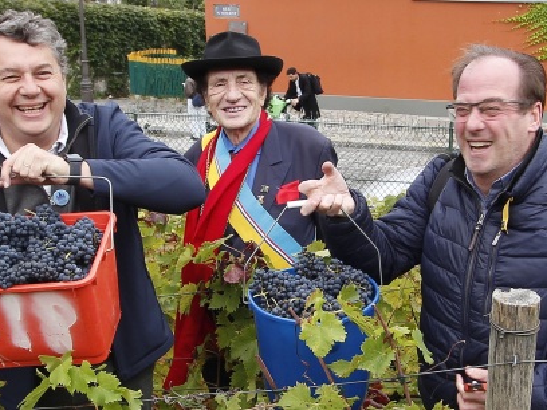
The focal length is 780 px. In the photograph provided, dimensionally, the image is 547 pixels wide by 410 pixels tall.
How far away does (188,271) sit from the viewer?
2.69 m

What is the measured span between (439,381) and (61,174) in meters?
1.18

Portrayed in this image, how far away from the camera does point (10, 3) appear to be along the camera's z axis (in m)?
22.6

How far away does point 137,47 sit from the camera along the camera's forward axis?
25937mm

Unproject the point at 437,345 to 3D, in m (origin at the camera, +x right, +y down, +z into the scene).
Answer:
(0.45, 0.39, 2.18)

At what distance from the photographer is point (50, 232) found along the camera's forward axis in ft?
5.16

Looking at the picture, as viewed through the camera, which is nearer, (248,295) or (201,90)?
(248,295)

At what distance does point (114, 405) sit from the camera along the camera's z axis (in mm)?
1753

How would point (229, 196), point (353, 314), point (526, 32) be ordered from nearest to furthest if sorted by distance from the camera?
point (353, 314) → point (229, 196) → point (526, 32)

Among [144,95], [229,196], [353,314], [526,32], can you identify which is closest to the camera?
[353,314]

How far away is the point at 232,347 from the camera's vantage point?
2.48 metres

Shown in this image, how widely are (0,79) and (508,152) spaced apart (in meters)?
1.28

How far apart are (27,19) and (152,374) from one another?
3.41 feet

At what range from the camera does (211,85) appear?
2.84 meters

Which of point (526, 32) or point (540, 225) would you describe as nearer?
point (540, 225)

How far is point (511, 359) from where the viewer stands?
5.54 ft

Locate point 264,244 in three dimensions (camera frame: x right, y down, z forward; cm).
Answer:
(-3, 12, 245)

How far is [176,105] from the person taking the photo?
73.9 ft

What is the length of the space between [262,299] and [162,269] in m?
1.36

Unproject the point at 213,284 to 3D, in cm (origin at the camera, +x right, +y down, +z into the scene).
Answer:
(-20, 26, 255)

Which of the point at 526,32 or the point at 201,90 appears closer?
the point at 201,90

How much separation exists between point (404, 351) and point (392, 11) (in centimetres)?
1825

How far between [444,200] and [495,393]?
2.05ft
